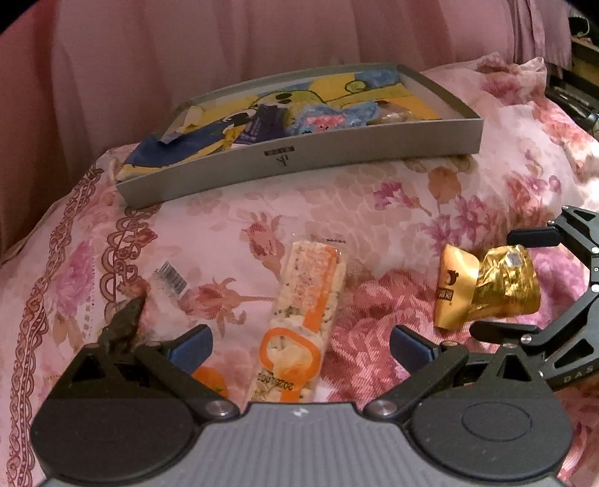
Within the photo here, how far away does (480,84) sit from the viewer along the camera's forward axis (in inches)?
11.79

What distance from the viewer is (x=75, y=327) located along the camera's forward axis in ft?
0.56

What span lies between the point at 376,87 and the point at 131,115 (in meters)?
0.41

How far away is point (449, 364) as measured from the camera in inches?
2.93

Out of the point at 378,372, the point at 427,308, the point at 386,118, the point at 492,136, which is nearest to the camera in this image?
the point at 378,372

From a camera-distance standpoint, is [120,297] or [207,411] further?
[120,297]

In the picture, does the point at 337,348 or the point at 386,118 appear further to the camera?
the point at 386,118

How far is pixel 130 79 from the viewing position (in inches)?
12.94

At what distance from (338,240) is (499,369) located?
139mm

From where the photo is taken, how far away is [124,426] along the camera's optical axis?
4.4 centimetres

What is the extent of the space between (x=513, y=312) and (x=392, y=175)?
0.494 ft

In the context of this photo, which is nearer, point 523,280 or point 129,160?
point 523,280

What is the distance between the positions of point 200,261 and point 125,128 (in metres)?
0.38

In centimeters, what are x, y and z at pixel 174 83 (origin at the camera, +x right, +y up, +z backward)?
(-23.7, 32.8, -40.1)

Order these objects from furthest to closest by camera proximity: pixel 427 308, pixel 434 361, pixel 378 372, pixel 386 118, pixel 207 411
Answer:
pixel 386 118 → pixel 427 308 → pixel 378 372 → pixel 434 361 → pixel 207 411

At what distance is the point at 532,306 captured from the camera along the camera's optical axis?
0.17 meters

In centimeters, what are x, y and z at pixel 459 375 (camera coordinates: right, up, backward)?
(5.3, -3.9, -7.7)

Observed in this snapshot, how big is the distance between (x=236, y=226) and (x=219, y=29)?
423mm

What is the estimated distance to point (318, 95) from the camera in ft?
1.12

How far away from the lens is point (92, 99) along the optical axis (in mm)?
296

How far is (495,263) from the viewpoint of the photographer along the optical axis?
18.0 centimetres

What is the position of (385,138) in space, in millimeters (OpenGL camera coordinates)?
(67, 96, -198)

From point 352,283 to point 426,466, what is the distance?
0.499 ft
